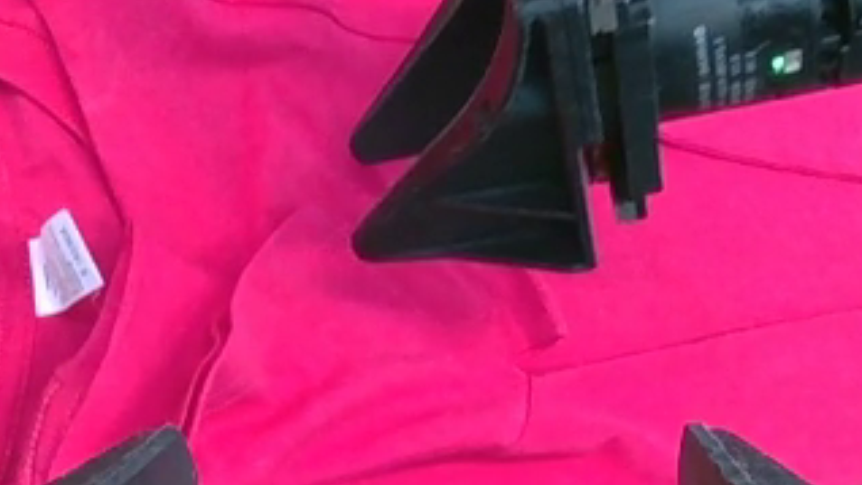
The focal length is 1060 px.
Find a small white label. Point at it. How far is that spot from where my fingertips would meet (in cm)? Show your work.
Where the fingertips would meet: at (434, 448), depth ≈ 14.9 cm
Small white label: at (63, 269), depth ≈ 32.9 cm
Forward = object depth - fingertip depth = 32.9 - 14.9 = 18.0 cm
Right of the fingertips ≈ -12.3 cm
Down from the fingertips ≈ -3.6 cm
Distance = sqrt(forward^2 + right^2 + down^2) = sqrt(18.0^2 + (-12.3)^2 + (-3.6)^2) = 22.1 cm
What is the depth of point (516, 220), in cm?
33.4
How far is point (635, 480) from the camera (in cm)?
46.3
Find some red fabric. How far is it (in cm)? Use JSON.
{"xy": [153, 58], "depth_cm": 36.0}
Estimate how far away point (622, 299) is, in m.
0.489
